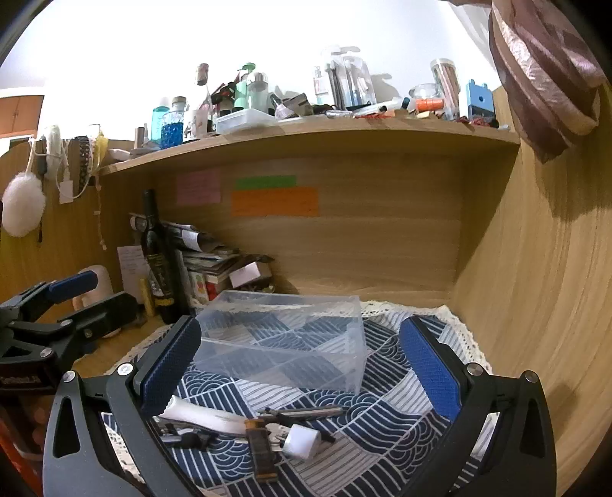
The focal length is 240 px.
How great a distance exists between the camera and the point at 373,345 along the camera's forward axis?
36.9cm

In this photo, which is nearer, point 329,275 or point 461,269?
point 461,269

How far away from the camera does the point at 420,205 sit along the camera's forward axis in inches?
16.94

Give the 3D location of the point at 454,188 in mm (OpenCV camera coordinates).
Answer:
(318, -134, 398)

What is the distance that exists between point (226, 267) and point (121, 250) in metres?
0.268

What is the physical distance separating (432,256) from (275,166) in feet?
1.280

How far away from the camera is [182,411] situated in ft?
0.687

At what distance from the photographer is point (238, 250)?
55.8 centimetres

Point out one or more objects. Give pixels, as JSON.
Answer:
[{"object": "wooden wall", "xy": [536, 306]}]

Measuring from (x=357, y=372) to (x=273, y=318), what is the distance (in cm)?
24.4

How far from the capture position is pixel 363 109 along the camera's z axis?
27.2 cm

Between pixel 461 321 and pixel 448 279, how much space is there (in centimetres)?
10.8

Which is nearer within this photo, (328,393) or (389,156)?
(328,393)

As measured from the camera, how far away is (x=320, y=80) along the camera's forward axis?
0.375 meters

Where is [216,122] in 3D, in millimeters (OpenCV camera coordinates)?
(-108, -168, 257)

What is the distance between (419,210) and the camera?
0.433 m

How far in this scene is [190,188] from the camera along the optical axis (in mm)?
550

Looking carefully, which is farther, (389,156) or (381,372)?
(389,156)
